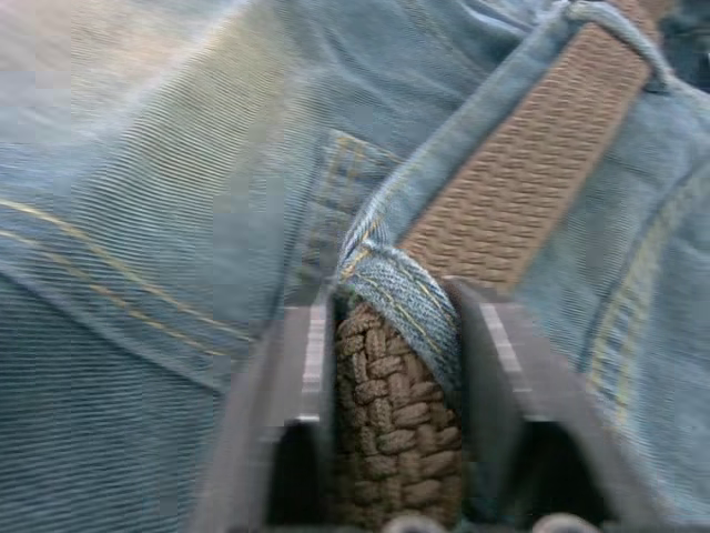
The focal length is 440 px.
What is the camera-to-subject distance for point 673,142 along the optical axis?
0.161 meters

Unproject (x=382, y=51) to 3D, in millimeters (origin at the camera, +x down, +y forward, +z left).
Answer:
(-76, 158, -12)

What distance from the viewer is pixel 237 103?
0.404 feet

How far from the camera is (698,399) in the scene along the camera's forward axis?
12.3cm

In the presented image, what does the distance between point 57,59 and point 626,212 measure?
0.573ft

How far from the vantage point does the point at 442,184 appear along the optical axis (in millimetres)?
116

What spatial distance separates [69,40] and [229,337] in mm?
95

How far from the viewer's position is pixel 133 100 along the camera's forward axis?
4.41 inches

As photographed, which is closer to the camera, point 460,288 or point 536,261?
point 460,288

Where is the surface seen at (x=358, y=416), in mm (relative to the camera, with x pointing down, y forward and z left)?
(25, 71, -2)

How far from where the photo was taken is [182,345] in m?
0.088

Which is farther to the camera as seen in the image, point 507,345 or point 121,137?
point 121,137

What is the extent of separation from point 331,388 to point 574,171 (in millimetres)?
101

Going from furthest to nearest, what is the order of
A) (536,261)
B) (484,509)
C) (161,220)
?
(536,261), (161,220), (484,509)

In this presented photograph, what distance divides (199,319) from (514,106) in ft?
0.380

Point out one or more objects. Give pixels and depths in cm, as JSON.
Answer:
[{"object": "dark brown braided belt", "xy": [387, 428], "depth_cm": 7.0}]

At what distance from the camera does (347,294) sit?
0.084 metres

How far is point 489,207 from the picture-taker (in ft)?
0.361
